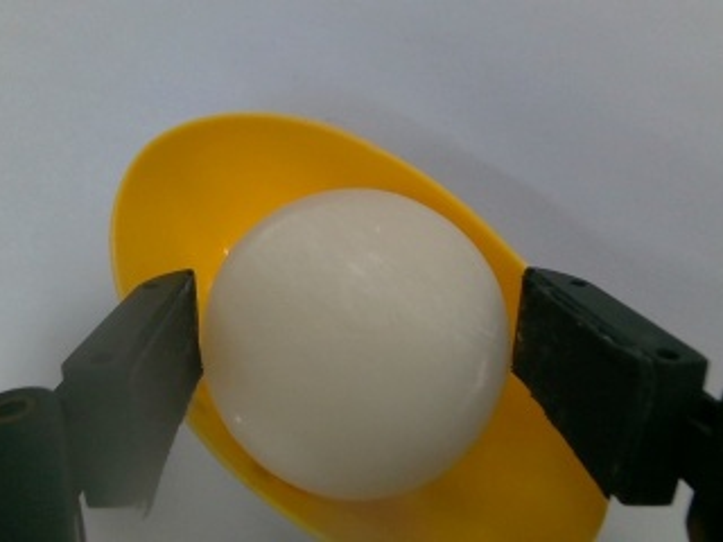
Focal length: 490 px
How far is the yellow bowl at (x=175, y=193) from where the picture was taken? 12.7 cm
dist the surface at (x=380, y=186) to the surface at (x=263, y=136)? 3.3 cm
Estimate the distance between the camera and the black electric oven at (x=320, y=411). I don't see the black electric oven anywhere in the frame.
